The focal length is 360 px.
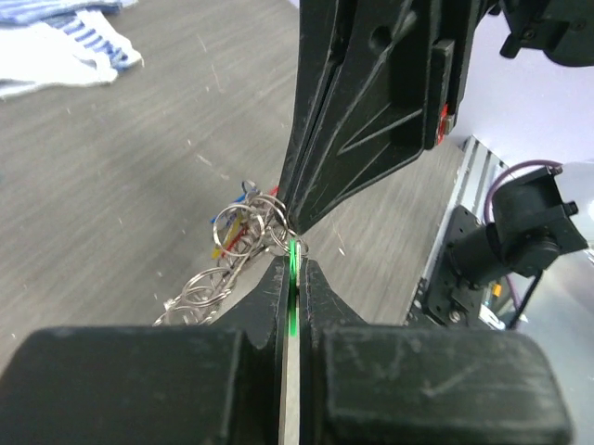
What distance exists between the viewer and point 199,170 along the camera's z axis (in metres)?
0.358

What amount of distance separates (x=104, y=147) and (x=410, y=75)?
0.281 metres

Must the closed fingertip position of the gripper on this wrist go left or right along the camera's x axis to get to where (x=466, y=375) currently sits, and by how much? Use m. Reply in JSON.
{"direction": "right", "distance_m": 0.017}

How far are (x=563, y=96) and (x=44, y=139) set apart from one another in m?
0.689

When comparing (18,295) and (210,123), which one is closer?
(18,295)

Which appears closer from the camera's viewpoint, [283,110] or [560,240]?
[560,240]

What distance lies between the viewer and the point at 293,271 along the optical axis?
4.97 inches

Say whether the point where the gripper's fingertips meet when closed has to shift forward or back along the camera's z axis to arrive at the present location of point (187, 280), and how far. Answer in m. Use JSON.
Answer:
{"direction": "forward", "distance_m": 0.150}

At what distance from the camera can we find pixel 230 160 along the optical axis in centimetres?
38.2

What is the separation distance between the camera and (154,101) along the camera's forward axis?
0.375 m

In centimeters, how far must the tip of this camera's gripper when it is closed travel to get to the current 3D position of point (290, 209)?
2.4

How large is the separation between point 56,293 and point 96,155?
0.127m

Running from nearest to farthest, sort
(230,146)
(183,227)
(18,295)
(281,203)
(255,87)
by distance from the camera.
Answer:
(281,203) → (18,295) → (183,227) → (230,146) → (255,87)

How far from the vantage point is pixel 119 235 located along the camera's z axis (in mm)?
292

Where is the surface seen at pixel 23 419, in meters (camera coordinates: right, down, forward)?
(-0.023, 0.016, 0.030)

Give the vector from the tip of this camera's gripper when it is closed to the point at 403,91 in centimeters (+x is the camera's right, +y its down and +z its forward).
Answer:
(4.7, -7.3, 0.4)

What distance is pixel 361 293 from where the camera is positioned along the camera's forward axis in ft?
1.225

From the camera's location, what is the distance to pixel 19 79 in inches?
12.17

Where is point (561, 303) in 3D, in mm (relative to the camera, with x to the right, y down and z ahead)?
(382, 115, 521)

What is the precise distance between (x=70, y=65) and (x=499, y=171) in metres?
0.652

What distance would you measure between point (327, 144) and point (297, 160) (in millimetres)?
15

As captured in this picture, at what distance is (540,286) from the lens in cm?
51.9

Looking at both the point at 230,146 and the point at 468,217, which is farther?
the point at 468,217

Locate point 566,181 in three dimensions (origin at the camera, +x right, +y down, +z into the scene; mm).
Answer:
(250, -40, 335)

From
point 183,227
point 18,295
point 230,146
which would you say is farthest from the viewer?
point 230,146

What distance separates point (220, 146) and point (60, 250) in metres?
0.182

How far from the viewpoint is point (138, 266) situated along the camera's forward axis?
288 mm
